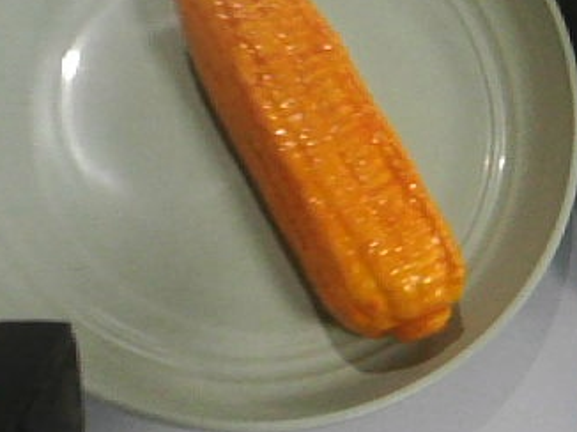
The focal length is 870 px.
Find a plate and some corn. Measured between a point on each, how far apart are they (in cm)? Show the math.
Plate: pixel (25, 160), depth ≈ 25.3 cm
Corn: pixel (310, 133), depth ≈ 23.6 cm
Offset across the image ≈ 8.4 cm
Depth offset = 25.3 − 23.6 = 1.7 cm
Straight-line distance = √(offset across the image² + depth offset²) = √(8.4² + 1.7²) = 8.6 cm
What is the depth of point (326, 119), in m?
0.238
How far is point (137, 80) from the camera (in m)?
0.271
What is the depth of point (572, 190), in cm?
26.4
